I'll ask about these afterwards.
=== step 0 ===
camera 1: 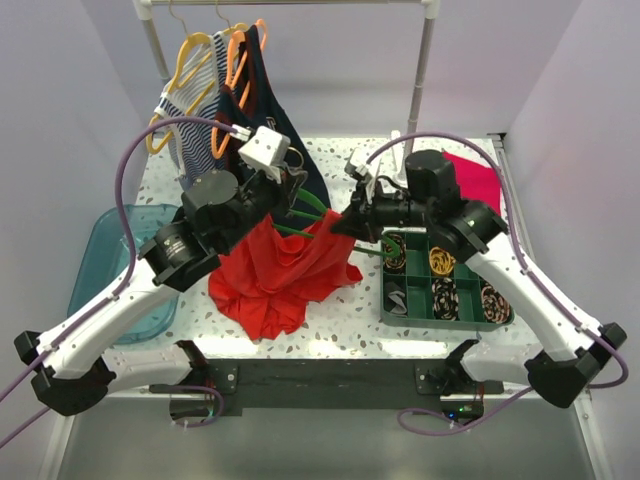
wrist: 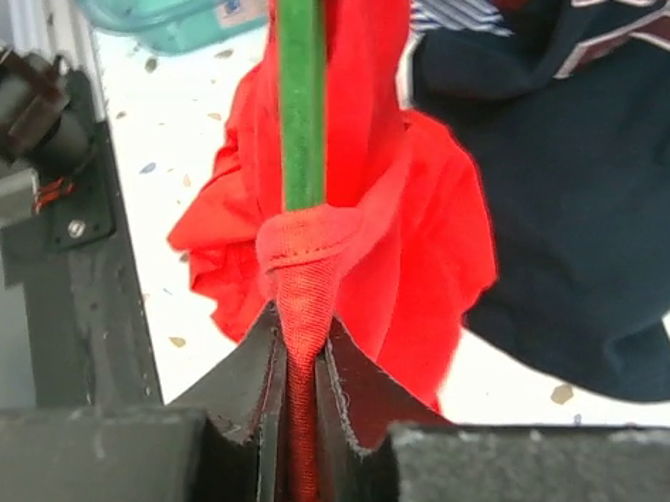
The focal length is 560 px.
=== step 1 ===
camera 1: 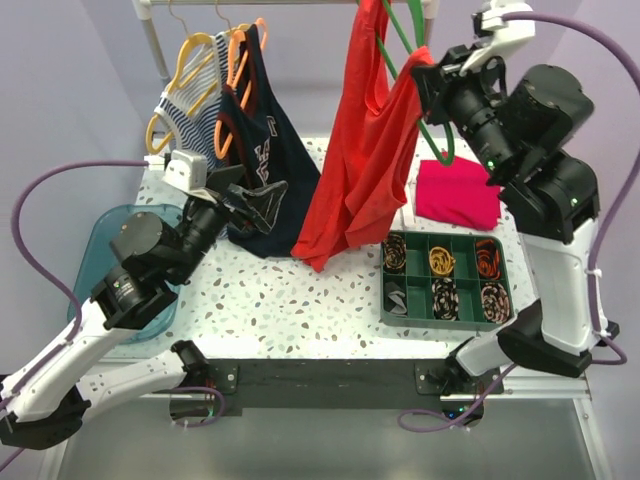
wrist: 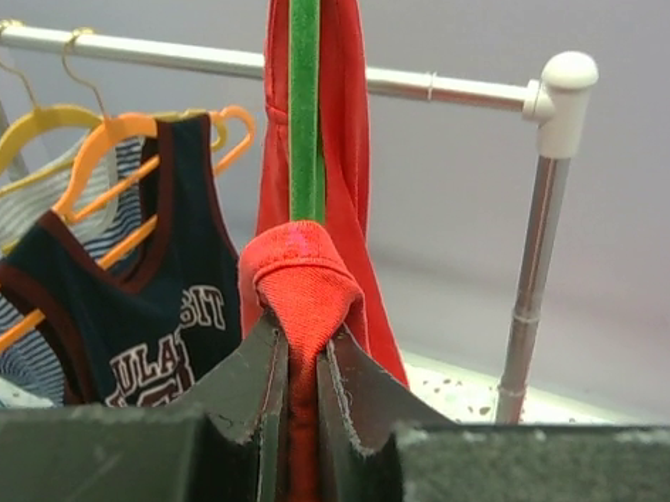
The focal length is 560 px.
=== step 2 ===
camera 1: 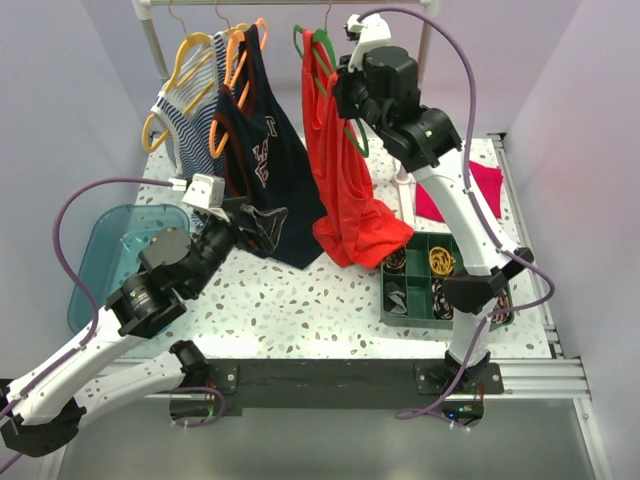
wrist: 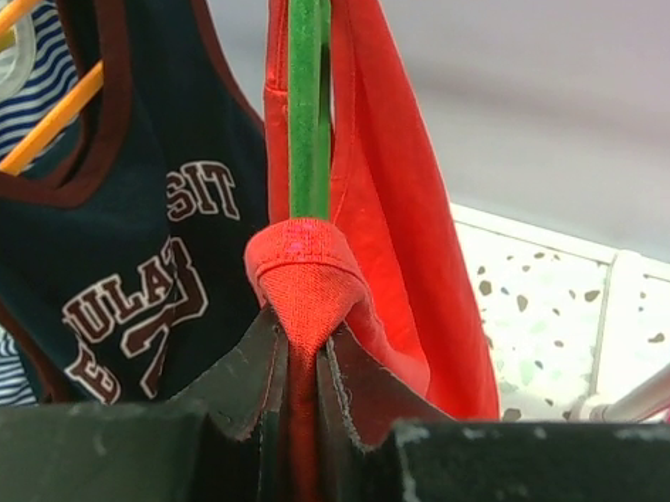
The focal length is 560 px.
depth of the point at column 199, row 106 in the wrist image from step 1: 74.2 centimeters.
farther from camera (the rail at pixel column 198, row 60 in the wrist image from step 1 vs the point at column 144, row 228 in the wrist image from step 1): The point at column 144, row 228 in the wrist image from step 1.
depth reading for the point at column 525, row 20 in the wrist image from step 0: 37.5 centimeters.
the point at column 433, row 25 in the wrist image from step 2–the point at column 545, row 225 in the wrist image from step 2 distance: 29.2 centimeters.
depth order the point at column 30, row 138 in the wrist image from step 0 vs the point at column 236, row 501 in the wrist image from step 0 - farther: The point at column 30, row 138 in the wrist image from step 0.
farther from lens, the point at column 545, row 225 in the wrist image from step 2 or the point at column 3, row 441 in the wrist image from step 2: The point at column 545, row 225 in the wrist image from step 2.
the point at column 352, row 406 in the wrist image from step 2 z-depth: 7.9 centimeters.
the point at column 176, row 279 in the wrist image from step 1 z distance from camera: 61.8 centimeters.
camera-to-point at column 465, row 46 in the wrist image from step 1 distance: 58.6 centimeters.
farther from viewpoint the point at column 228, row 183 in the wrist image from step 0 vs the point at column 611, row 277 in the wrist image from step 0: The point at column 228, row 183 in the wrist image from step 0.
